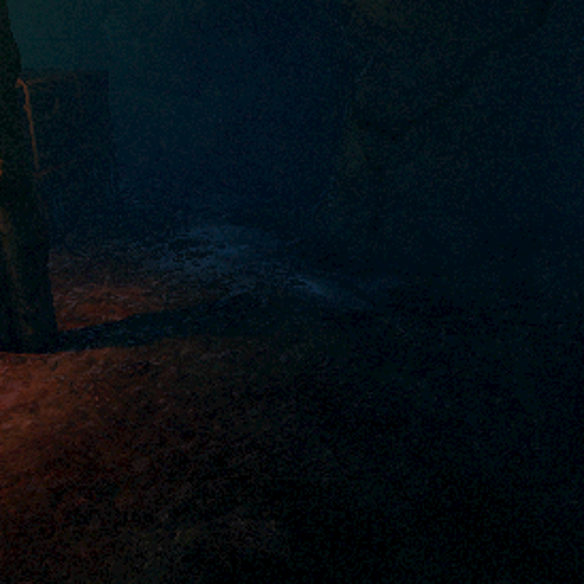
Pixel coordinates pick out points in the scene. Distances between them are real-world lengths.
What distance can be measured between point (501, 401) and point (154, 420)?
231 centimetres

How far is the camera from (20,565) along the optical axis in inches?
119

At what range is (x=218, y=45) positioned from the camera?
34.2ft

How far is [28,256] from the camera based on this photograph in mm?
5021

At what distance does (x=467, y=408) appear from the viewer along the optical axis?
184 inches

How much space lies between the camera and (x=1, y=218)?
487 centimetres

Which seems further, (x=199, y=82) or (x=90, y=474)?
(x=199, y=82)

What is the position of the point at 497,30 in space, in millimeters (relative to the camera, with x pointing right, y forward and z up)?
(1773, 7245, 2276)

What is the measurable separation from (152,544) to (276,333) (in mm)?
2679

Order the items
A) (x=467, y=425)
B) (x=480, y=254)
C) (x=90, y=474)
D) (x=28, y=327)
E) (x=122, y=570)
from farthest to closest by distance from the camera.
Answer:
(x=480, y=254) > (x=28, y=327) > (x=467, y=425) > (x=90, y=474) > (x=122, y=570)

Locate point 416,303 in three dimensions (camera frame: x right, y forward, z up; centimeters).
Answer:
(105, 640, -16)

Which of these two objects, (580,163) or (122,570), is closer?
(122,570)

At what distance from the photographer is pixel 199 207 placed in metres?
9.71

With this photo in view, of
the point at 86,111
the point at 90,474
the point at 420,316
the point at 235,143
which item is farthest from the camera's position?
the point at 235,143

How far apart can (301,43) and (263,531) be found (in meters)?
8.13

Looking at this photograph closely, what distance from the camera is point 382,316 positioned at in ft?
20.0

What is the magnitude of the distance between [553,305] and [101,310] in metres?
3.82

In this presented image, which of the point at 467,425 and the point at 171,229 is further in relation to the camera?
the point at 171,229

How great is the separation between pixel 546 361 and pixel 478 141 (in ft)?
8.87

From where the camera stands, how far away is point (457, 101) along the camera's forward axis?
716 cm

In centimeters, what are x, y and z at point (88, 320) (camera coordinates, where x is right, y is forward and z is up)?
(-182, 590, -26)

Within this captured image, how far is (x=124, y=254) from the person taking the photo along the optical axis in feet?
25.0

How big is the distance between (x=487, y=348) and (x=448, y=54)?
2991 millimetres
